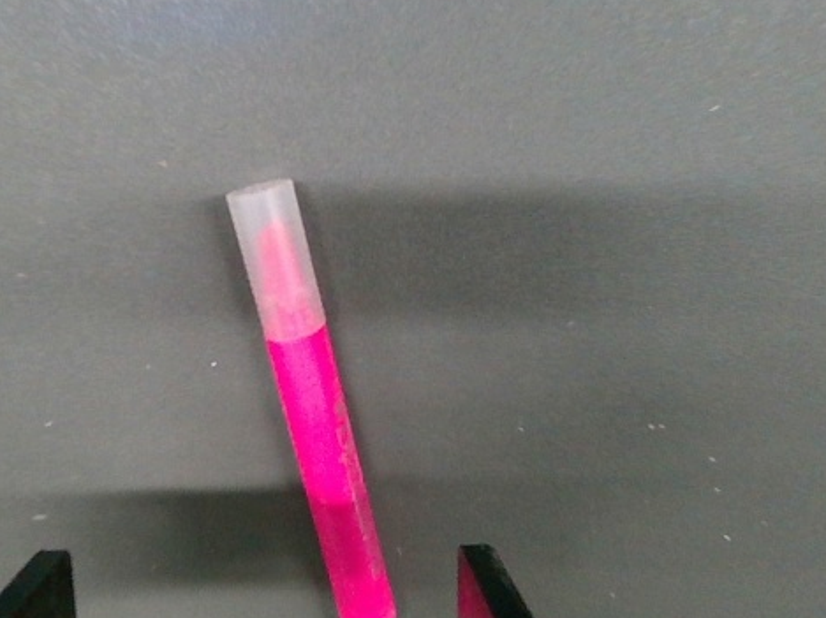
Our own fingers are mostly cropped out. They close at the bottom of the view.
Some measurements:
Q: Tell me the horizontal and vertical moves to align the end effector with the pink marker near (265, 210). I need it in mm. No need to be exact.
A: 0mm left; 91mm up
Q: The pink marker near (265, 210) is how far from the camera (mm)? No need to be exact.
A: 153mm
